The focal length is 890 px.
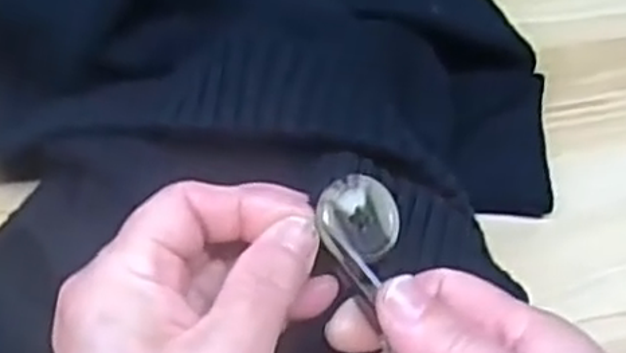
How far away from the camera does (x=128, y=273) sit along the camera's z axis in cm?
23.1

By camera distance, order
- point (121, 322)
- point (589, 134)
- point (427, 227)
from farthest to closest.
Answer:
point (589, 134), point (427, 227), point (121, 322)

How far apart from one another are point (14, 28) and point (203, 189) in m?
0.164

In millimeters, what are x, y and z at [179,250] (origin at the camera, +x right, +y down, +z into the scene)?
(-37, 20, 247)

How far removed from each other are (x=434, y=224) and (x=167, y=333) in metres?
0.104

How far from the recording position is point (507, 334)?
24.6 centimetres

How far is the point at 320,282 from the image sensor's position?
26.8 cm

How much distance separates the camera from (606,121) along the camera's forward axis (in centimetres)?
46.4

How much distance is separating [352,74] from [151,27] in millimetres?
88

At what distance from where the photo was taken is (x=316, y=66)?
33.5 centimetres

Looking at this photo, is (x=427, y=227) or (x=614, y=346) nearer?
(x=427, y=227)

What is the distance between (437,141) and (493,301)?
0.486ft

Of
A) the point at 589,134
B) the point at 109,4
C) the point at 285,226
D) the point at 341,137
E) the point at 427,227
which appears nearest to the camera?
the point at 285,226

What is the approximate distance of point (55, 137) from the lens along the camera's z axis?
0.381 metres

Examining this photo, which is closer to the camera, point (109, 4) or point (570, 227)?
point (109, 4)

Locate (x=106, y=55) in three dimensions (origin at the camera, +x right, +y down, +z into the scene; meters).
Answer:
(-0.083, -0.048, 0.367)

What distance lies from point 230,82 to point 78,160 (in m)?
0.083

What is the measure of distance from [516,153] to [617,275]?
0.252ft

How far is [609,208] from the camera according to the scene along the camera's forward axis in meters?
0.441

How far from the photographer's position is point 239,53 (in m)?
0.341

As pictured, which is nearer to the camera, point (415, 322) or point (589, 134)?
point (415, 322)

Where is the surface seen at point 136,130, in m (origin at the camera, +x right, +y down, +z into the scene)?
(-0.071, -0.018, 0.364)

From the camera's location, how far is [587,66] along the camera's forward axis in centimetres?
47.7
